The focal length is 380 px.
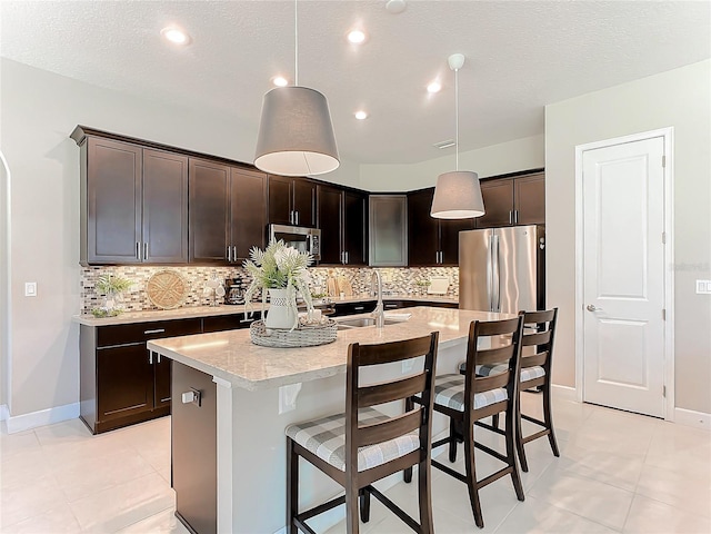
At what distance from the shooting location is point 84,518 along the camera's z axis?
6.66 feet

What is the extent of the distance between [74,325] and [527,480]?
3847mm

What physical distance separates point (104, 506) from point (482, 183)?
4767 millimetres

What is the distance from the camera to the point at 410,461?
5.29ft

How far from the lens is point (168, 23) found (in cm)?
263

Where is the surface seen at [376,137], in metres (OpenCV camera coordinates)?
(0.27, -1.70, 5.00)

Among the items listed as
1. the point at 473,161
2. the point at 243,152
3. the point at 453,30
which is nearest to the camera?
the point at 453,30

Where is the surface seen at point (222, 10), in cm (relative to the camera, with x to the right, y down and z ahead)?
(-87, -168, 250)

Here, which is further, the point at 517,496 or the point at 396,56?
the point at 396,56

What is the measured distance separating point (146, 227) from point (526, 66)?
3.64 m

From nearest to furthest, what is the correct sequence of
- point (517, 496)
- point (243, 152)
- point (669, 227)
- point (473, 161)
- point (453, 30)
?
point (517, 496), point (453, 30), point (669, 227), point (243, 152), point (473, 161)

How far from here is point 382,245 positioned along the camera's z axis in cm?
591

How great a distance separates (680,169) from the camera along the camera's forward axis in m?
3.25

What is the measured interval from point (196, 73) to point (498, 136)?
142 inches

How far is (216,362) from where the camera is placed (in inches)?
62.4

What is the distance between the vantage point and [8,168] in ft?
10.4

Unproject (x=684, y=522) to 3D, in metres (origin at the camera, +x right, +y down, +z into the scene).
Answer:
(1.70, 1.31, 1.97)

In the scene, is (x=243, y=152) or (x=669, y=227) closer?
(x=669, y=227)

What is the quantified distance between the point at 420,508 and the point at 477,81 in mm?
3380

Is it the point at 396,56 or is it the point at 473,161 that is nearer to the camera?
the point at 396,56

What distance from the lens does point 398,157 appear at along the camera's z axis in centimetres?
592

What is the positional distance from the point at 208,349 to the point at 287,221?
3030 mm

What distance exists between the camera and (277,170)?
7.36ft
